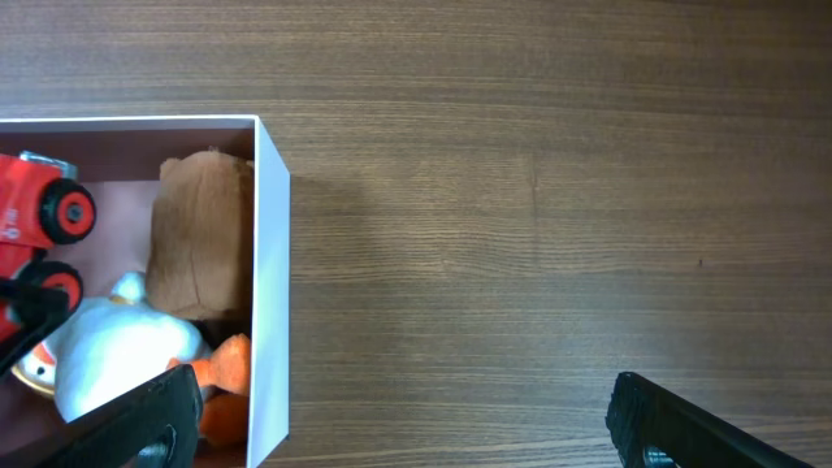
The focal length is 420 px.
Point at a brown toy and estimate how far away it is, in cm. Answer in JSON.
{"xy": [200, 267], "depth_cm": 23.8}
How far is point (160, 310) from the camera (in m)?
0.241
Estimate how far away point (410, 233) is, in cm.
32.6
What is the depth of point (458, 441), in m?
0.293
